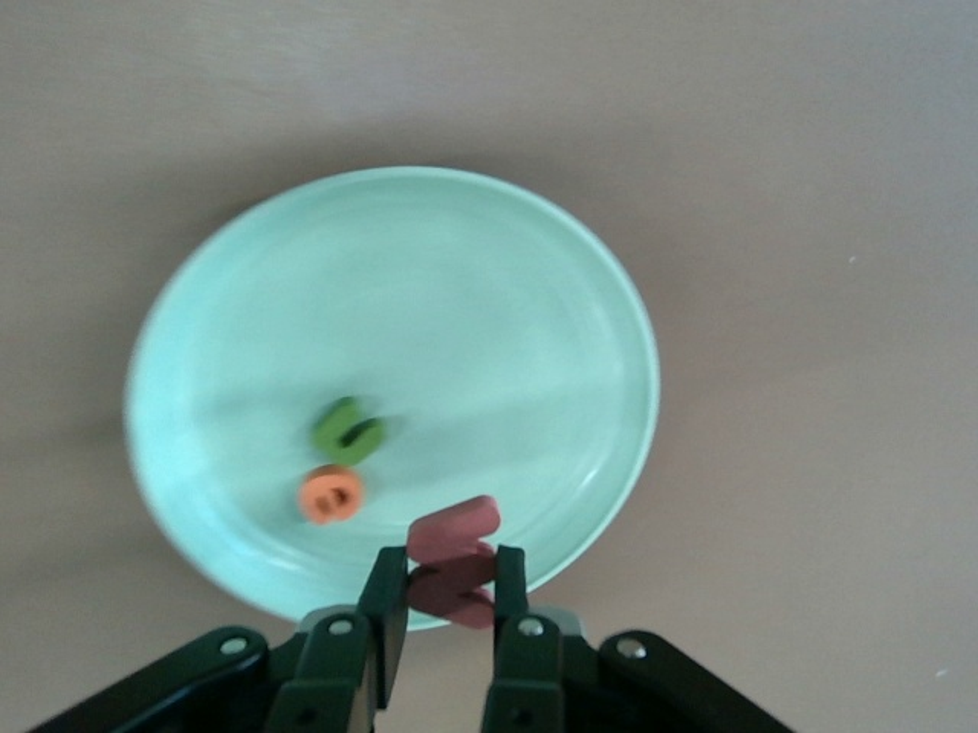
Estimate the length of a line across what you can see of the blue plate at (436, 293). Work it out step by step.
Actual size ≈ 19.4 cm
Opposite edges: (127, 421), (654, 352)
Size in pixels = √((654 − 127)² + (421 − 352)²) = 531 px
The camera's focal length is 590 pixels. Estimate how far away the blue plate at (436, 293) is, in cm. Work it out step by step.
Distance from the camera = focal length × actual size / size in pixels = 590 × 19.4 / 531 = 21.6 cm
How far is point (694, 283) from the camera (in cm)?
25.7
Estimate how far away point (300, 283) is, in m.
0.215
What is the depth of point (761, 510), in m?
0.318
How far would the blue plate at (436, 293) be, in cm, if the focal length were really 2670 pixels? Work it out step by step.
Distance from the camera = focal length × actual size / size in pixels = 2670 × 19.4 / 531 = 97.5 cm
